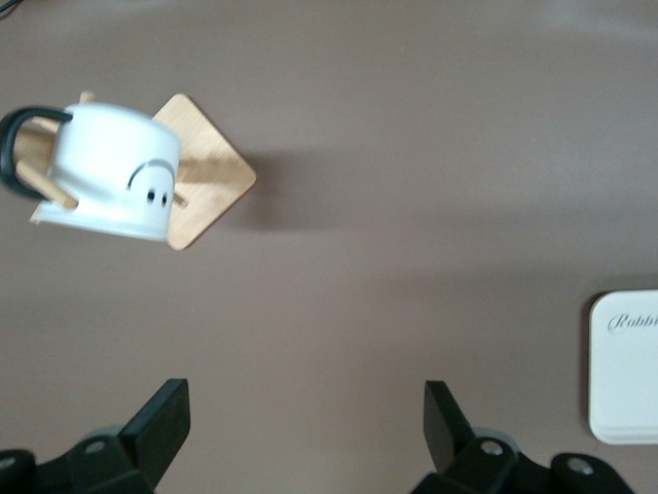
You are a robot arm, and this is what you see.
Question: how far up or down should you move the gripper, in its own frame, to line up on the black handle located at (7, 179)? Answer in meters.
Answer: Up 0.100 meters.

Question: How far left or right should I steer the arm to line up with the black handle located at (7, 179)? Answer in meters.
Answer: Left 0.202 meters.

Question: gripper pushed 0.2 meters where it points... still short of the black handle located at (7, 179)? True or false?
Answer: False.

